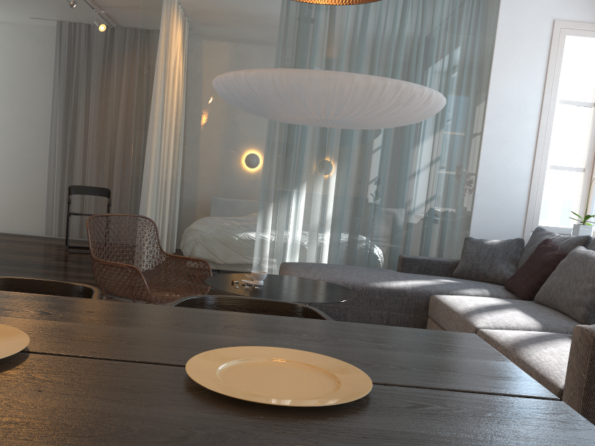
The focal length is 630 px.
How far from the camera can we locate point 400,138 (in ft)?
17.4

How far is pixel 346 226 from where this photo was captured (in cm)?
532

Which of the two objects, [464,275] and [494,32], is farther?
[494,32]

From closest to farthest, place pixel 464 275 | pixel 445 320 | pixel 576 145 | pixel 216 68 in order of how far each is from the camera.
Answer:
pixel 445 320 < pixel 464 275 < pixel 216 68 < pixel 576 145

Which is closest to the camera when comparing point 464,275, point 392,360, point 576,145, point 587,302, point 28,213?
point 392,360

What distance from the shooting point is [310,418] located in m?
1.01

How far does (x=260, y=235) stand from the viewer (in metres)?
5.30

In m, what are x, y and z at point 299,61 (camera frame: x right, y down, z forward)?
(0.01, -1.31, 5.22)

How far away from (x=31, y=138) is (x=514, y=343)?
734 centimetres

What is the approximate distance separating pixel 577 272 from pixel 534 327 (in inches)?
24.7

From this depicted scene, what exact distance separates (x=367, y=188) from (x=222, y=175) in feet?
3.95

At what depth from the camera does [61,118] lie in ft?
26.4

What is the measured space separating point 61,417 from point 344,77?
2733 mm

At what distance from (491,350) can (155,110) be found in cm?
414

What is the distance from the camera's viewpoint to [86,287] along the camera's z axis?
6.45 feet

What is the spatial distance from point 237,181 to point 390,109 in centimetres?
196

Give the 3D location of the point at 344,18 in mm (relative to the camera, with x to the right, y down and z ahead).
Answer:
(372, -1638, 5209)

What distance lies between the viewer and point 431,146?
5307mm

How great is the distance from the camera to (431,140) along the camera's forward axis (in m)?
5.30

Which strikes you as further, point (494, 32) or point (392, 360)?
point (494, 32)

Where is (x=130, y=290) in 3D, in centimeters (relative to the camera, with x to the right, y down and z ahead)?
(-105, 42, 391)

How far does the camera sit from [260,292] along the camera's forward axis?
3.26 meters

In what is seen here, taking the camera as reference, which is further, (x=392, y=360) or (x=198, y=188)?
(x=198, y=188)
